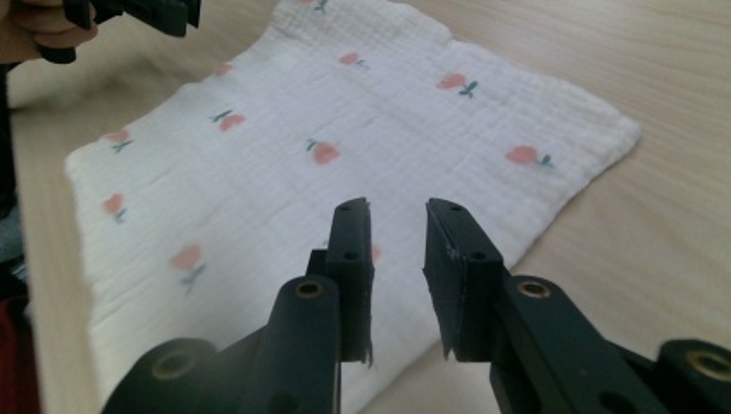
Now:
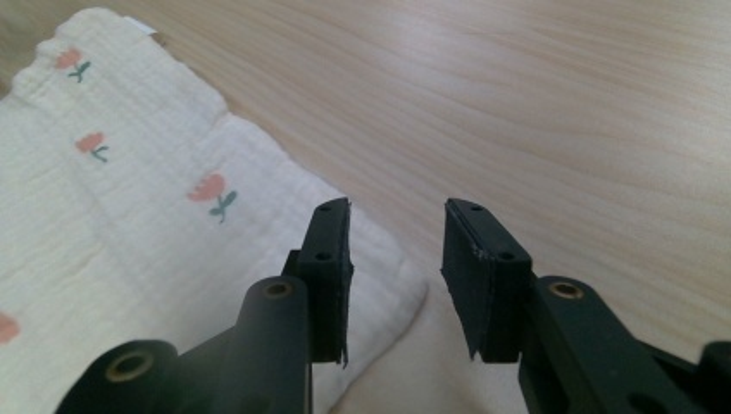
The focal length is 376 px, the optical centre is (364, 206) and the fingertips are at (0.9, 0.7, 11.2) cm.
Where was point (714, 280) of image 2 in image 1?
out of view
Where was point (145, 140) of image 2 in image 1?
[391, 58]
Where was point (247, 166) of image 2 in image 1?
[478, 69]
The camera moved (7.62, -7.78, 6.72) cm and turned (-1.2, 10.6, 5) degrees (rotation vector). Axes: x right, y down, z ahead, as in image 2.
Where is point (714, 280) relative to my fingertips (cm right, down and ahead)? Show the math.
Same point in image 1: out of view, so can't triangulate
Depth ≈ 12.3 cm
Right of the camera = (x − centre x) × depth ÷ focal length = (714 − 364) × 12.3 ÷ 376 = 11.4 cm
Down from the camera = (y − centre y) × depth ÷ focal length = (280 − 206) × 12.3 ÷ 376 = 2.4 cm
From the fingertips = (right, down, depth) − fingertips = (11.4, 2.4, 12.3) − (0.9, 0.7, 11.2) = (10.5, 1.7, 1.1) cm
Would the fingertips close on that exact spot? no
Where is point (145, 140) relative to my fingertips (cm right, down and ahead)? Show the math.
Same point in image 1: (391, 58)
Lens distortion: small
Corrected for the turn = (391, 58) rotated by (1.2, -10.6, -5) degrees = (308, 49)
Disparity in x = 308 − 145 = 163 px
Pixels from centre = 308 − 364 = -56 px
Depth = (focal length × move right − pixels from centre × move ahead) ÷ disparity = (376 × 7.62 − (-56) × 6.72) ÷ 163 = (2865.12 − (-376.32)) ÷ 163 = 3241.44 ÷ 163 = 19.9 cm
Right of the camera = (x − centre x) × depth ÷ focal length = (145 − 364) × 19.9 ÷ 376 = -11.6 cm
Down from the camera = (y − centre y) × depth ÷ focal length = (140 − 206) × 19.9 ÷ 376 = -3.5 cm
From the fingertips = (right, down, depth) − fingertips = (-11.6, -3.5, 19.9) − (0.9, 0.7, 11.2) = (-12.5, -4.2, 8.7) cm
Would the fingertips close on that exact spot? no
